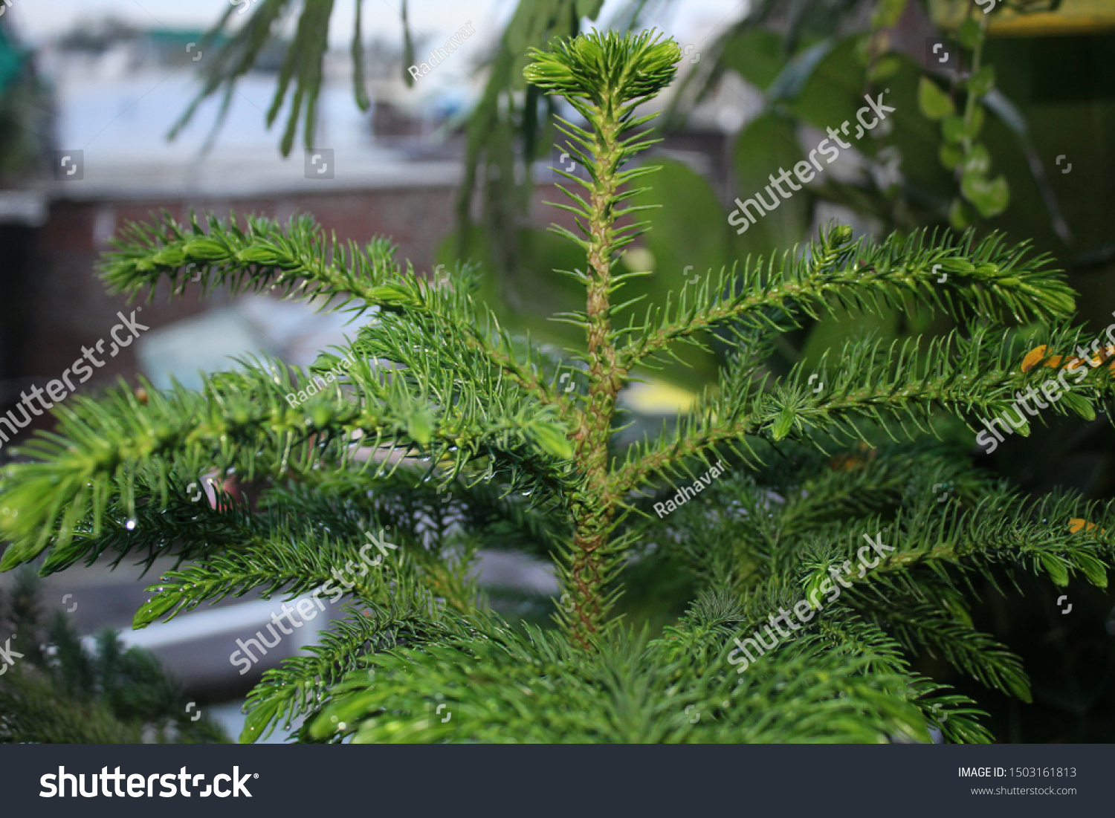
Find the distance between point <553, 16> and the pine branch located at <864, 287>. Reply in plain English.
roughly 24.3 cm
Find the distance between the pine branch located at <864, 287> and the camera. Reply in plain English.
It's about 35.5 cm away.
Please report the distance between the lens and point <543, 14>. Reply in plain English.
48.4 cm.
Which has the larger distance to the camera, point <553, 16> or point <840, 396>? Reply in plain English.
Point <553, 16> is further.
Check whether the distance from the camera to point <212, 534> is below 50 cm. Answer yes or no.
yes
